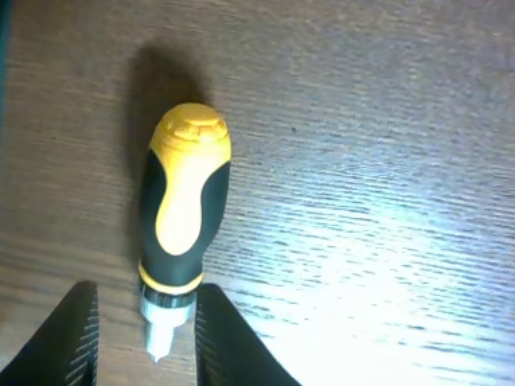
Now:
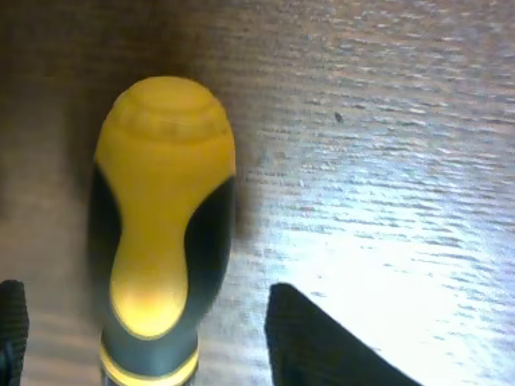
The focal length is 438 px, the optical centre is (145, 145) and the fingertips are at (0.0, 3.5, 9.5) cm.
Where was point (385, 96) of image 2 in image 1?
[322, 118]
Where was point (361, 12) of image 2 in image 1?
[307, 68]
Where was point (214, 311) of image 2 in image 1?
[213, 252]
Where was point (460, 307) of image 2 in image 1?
[370, 253]
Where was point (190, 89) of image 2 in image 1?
[207, 112]
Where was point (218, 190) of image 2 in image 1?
[220, 170]
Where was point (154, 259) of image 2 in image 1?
[182, 208]
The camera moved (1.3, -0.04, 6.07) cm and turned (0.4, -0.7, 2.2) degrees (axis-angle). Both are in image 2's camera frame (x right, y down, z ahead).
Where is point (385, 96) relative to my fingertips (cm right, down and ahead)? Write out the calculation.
In image 1: (322, 118)
Lens distortion: small
Corrected for the turn = (322, 118) rotated by (-0.4, 0.7, -2.2) degrees = (327, 114)
Parallax in x = 327 - 385 = -58 px
Pixels from centre = 327 - 145 = 182 px
Depth = (focal length * move right - pixels from centre * move ahead) / parallax = (438 * 1.3 - 182 * 6.07) / (-58) = (569.4 - 1104.74) / (-58) = -535.34 / (-58) = 9.2 cm
Right of the camera = (x - centre x) * depth / focal length = (385 - 145) * 9.2 / 438 = 5.0 cm
Down from the camera = (y - centre y) * depth / focal length = (96 - 145) * 9.2 / 438 = -1.0 cm
Offset = (right, down, depth) - fingertips = (5.0, -1.0, 9.2) - (0.0, 3.5, 9.5) = (5.0, -4.5, -0.3) cm
Would closing now pinch that exact spot? no
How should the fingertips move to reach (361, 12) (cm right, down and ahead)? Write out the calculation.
In image 1: (307, 68)
Lens distortion: small
Corrected for the turn = (307, 68) rotated by (-0.4, 0.7, -2.2) degrees = (310, 65)
Parallax in y = 65 - 12 = 53 px
Pixels from centre = 65 - 145 = -80 px
Depth = (focal length * move down - pixels from centre * move ahead) / parallax = (438 * (-0.04) - (-80) * 6.07) / 53 = (-17.52 - (-485.6)) / 53 = 468.08 / 53 = 8.8 cm
Right of the camera = (x - centre x) * depth / focal length = (361 - 145) * 8.8 / 438 = 4.3 cm
Down from the camera = (y - centre y) * depth / focal length = (12 - 145) * 8.8 / 438 = -2.7 cm
Offset = (right, down, depth) - fingertips = (4.3, -2.7, 8.8) - (0.0, 3.5, 9.5) = (4.3, -6.2, -0.7) cm
Would closing now pinch that exact spot? no
